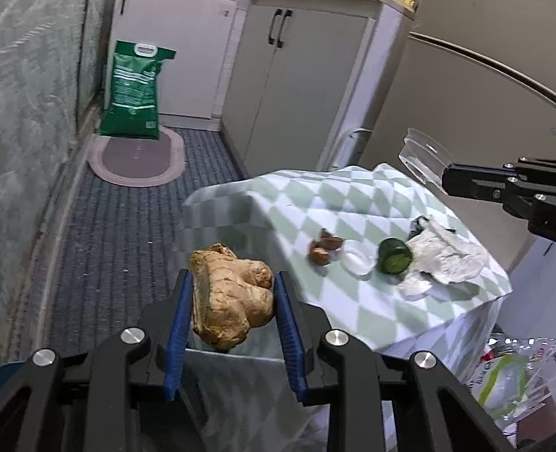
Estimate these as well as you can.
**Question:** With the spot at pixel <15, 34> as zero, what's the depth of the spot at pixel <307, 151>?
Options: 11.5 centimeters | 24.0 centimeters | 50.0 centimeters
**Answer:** 50.0 centimeters

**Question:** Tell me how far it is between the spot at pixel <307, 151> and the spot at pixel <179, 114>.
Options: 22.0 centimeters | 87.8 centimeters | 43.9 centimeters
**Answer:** 87.8 centimeters

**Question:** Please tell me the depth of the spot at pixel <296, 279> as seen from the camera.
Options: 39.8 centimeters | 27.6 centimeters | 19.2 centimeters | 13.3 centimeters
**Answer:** 19.2 centimeters

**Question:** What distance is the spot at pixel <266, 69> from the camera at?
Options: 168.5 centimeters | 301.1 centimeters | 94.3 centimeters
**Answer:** 94.3 centimeters

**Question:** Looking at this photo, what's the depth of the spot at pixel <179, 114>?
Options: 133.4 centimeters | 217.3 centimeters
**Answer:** 133.4 centimeters

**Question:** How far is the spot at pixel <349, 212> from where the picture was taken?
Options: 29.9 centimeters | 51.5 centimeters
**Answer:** 29.9 centimeters

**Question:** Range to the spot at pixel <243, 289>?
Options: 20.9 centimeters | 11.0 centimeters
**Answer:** 11.0 centimeters

